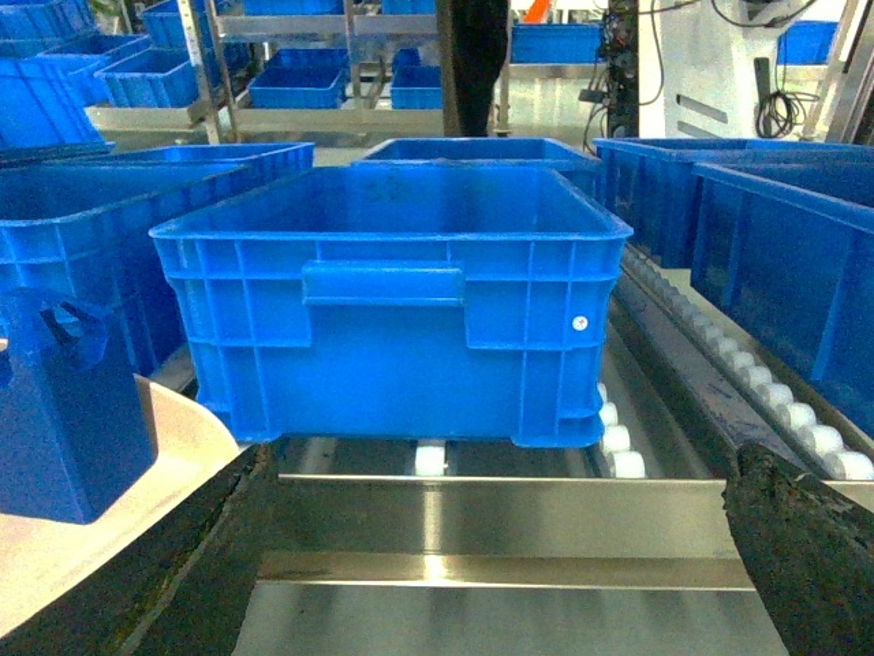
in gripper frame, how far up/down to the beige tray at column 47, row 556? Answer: 11.5 centimeters down
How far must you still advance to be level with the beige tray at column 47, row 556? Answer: 6.6 centimeters
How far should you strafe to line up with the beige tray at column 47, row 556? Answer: 17.2 centimeters to the left
